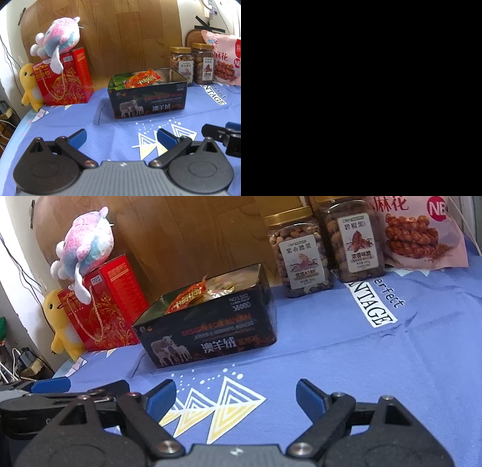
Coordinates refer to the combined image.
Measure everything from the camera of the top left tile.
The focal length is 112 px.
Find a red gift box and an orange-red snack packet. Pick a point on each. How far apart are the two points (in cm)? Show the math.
Red gift box: pixel (64, 79), depth ≈ 34.1 cm
Orange-red snack packet: pixel (142, 79), depth ≈ 27.1 cm
Gap across the image ≈ 24.9 cm
Depth gap = 34.1 − 27.1 = 7.0 cm
Distance = √(gap across the image² + depth gap²) = √(24.9² + 7.0²) = 25.9 cm
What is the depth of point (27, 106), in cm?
46.3
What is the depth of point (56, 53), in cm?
26.6
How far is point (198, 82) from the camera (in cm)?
36.1
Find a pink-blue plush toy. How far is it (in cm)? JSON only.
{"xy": [58, 40], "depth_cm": 25.2}
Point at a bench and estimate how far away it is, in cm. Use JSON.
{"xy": [63, 120], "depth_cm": 31.4}
